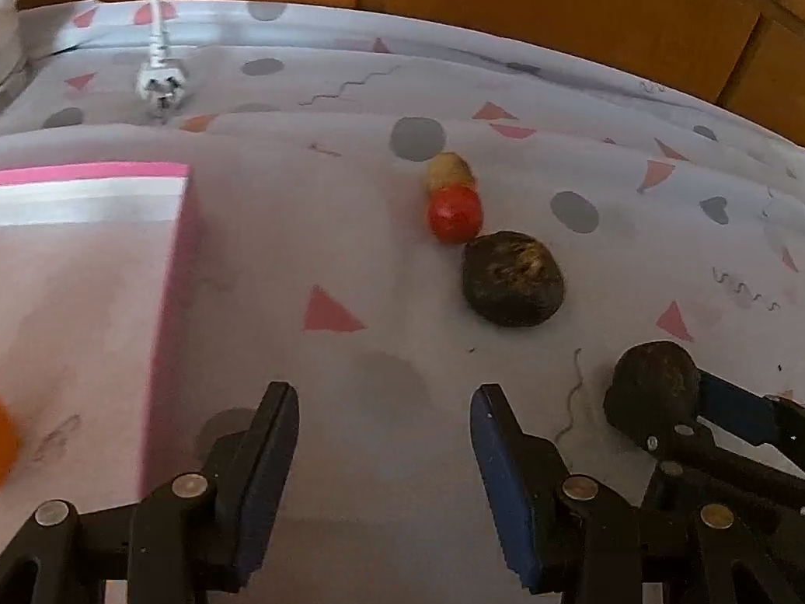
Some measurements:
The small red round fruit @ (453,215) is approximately 0.026 m in width.
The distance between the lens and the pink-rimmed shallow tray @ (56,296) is 0.163 m.
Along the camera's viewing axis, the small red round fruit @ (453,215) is 0.211 m out.
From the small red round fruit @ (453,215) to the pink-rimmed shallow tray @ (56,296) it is 0.176 m.
